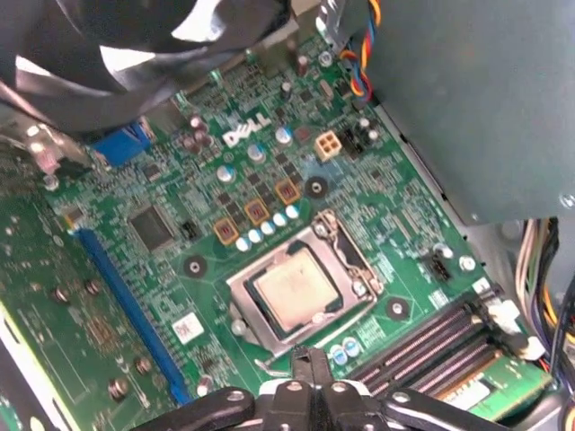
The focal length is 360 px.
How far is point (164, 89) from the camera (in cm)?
13.7
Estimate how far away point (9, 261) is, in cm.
12.3
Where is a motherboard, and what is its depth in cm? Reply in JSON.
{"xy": [274, 226], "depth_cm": 18.5}
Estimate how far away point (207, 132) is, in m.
0.19
